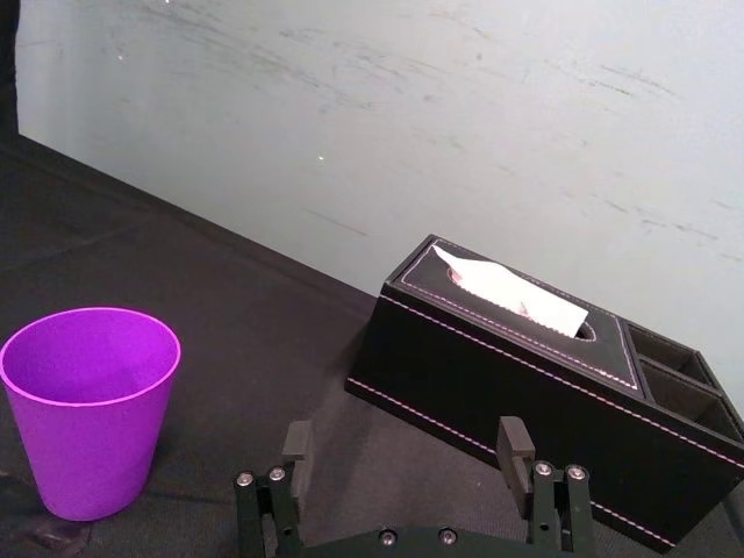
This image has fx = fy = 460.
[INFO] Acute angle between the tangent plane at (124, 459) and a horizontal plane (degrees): 84 deg
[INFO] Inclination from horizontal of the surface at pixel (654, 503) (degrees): 88 deg
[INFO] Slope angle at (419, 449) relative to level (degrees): 0 deg
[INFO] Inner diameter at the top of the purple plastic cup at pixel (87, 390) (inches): 2.4 inches
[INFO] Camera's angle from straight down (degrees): 64 deg
